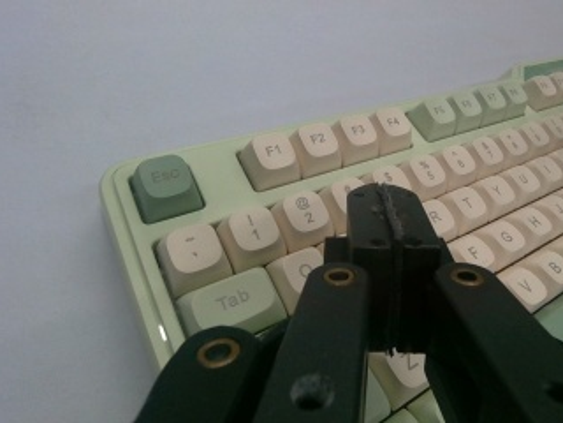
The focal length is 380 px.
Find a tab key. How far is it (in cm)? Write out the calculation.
Pixel: (231, 302)
Endpoints: (185, 325), (275, 293)
Apparent size = sqrt((275 - 185)**2 + (325 - 293)**2) = 96 px
Real size ~ 2.5 cm
Distance = focal length * real size / apparent size = 380 * 2.5 / 96 = 9.9 cm
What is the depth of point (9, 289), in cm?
12.7
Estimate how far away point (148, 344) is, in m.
0.104
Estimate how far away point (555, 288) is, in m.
0.140
